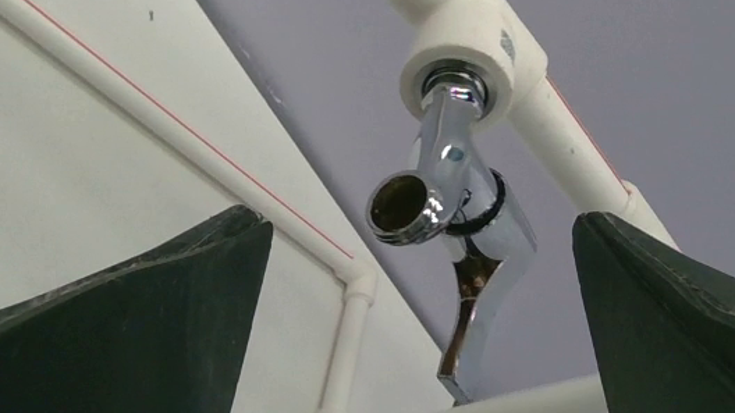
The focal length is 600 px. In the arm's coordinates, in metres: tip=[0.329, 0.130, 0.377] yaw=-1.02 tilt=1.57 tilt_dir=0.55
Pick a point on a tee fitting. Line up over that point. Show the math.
Tee fitting: pixel (462, 45)
Where the gripper would land: (419, 219)
Gap right in the picture ≈ 0.004 m
Gap up in the picture ≈ 0.061 m
Picture right, in the arm's axes = (cos(yaw), sin(yaw)) = (cos(-1.02), sin(-1.02)) = (0.523, -0.852)
Picture up, in the arm's axes = (-sin(yaw), cos(yaw)) = (0.852, 0.523)
Move = gap right · picture right + gap up · picture up = 0.004 · (0.523, -0.852) + 0.061 · (0.852, 0.523) = (0.054, 0.028) m
Goal = tip + move = (0.329, 0.130) + (0.054, 0.028) = (0.383, 0.158) m
Distance to move = √(0.054² + 0.028²) = 0.061 m
Lined up to begin with (within 0.02 m)? 0.061 ≥ 0.02, so no
